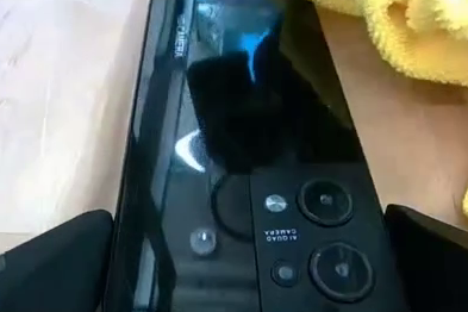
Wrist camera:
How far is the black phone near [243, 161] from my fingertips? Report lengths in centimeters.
The gap is 2.0 cm.
